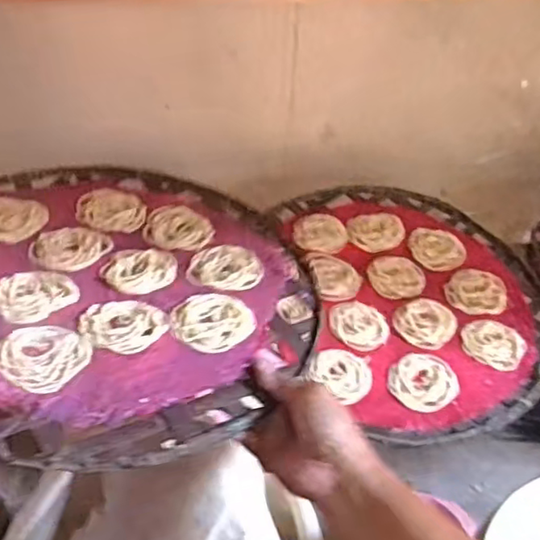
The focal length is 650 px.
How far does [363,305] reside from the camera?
79.1 centimetres

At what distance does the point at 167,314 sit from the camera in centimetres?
56.4

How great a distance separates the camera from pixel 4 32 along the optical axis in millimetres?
917

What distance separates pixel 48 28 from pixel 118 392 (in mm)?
645

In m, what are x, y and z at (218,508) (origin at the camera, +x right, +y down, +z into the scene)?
(-0.046, 0.210, 0.551)

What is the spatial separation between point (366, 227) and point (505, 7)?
1.210ft

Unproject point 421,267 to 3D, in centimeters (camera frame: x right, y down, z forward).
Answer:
(19.9, -0.1, 86.1)

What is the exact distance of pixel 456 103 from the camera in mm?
1048

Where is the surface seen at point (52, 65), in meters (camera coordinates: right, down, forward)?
(-0.320, -0.298, 0.968)

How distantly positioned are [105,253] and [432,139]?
0.638 meters

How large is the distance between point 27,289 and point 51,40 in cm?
51.5

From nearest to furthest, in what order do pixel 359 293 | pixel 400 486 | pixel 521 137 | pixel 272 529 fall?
pixel 400 486, pixel 272 529, pixel 359 293, pixel 521 137

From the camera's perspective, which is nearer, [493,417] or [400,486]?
[400,486]

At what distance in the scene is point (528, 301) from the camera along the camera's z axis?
2.765ft

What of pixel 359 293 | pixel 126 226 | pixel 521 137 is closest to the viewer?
pixel 126 226

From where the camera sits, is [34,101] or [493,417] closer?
[493,417]

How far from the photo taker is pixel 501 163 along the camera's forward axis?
1.112 metres

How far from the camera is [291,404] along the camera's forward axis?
488 millimetres

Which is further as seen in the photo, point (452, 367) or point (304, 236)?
point (304, 236)

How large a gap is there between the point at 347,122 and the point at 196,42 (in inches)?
10.41

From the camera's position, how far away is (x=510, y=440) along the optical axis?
1.138 m

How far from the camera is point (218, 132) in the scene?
1.051 meters

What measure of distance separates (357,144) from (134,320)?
0.625 meters
